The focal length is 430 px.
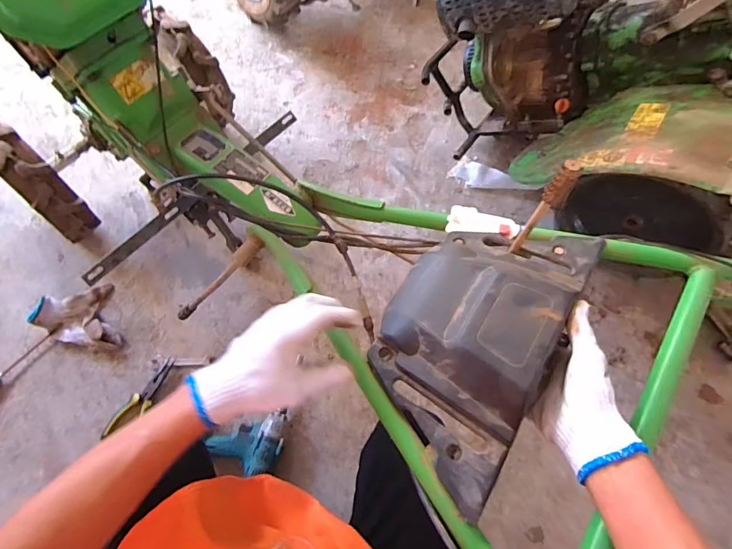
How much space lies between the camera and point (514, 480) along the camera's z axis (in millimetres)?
900

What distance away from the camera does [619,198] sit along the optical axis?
0.98m

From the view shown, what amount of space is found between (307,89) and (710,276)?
42.01 inches

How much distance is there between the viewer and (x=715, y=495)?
3.072 ft

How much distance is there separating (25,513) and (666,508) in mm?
523

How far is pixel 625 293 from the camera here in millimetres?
1090

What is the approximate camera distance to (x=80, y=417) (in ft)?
2.75

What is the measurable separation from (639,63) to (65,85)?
3.349 ft

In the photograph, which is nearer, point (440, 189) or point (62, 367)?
point (62, 367)

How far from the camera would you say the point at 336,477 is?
0.88 m

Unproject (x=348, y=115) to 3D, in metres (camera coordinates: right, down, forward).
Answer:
(-0.057, -0.469, 1.216)

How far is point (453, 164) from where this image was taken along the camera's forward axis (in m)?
1.19

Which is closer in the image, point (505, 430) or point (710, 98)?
point (505, 430)

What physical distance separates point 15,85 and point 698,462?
6.324 feet

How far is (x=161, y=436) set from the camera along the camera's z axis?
39.8 centimetres

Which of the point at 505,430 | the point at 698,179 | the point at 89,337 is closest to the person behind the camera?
the point at 505,430

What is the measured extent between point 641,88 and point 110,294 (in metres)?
1.21

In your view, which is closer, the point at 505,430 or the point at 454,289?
the point at 505,430

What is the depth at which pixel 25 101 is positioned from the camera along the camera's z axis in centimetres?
110.7

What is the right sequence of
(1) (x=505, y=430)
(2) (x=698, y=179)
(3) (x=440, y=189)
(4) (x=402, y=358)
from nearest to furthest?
(1) (x=505, y=430) → (4) (x=402, y=358) → (2) (x=698, y=179) → (3) (x=440, y=189)

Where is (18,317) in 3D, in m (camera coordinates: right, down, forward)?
(-0.761, 0.093, 0.877)

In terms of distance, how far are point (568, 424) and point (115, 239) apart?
3.370 feet

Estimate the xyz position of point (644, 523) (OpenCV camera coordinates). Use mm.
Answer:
(223, 198, 383)
